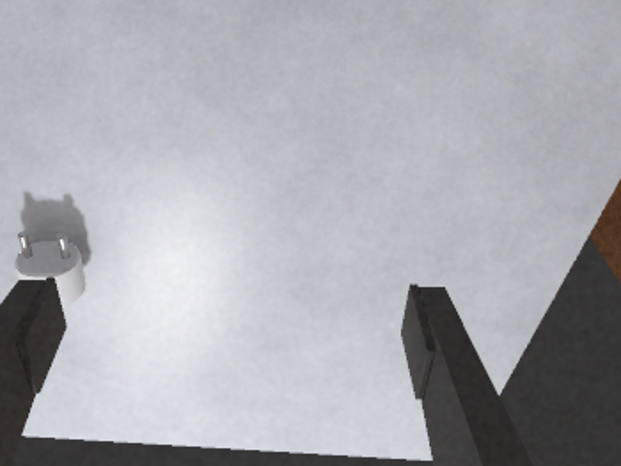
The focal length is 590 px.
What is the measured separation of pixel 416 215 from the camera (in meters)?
0.301

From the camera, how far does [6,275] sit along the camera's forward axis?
1.042 feet

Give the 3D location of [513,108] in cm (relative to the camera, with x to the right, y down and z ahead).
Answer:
(9.0, -5.6, 26.3)

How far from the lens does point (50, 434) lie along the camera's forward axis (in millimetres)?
422

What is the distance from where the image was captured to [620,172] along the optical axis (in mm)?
289

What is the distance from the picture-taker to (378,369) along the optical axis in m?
0.384

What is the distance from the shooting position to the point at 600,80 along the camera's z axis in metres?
0.256

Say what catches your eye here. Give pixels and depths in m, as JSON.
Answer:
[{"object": "plug", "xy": [52, 264], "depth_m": 0.288}]

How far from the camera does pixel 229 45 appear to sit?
0.237m

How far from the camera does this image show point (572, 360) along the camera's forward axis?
5.717ft
